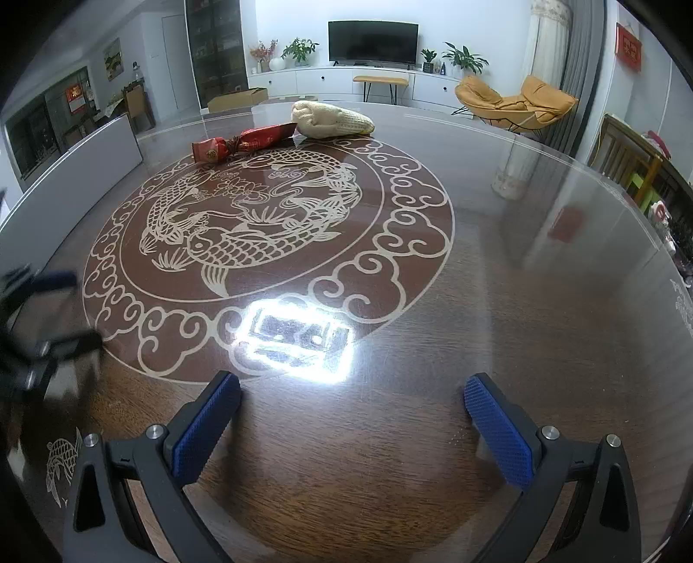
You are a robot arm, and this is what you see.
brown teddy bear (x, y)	Not in the image.
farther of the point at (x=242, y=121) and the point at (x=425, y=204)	point at (x=242, y=121)
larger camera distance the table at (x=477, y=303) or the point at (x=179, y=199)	point at (x=179, y=199)
